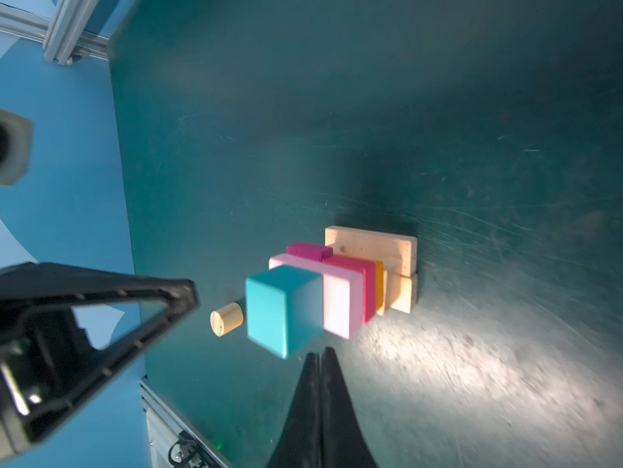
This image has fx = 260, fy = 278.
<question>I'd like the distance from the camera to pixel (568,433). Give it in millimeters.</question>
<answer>160 mm.</answer>
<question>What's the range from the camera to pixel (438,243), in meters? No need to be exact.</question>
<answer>0.19 m.</answer>
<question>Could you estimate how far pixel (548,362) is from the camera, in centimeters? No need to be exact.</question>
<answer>16 cm.</answer>
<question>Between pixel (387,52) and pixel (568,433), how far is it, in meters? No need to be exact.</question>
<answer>0.26 m.</answer>
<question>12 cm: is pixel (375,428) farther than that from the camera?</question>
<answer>Yes.</answer>
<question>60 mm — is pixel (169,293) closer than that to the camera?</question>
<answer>No.</answer>
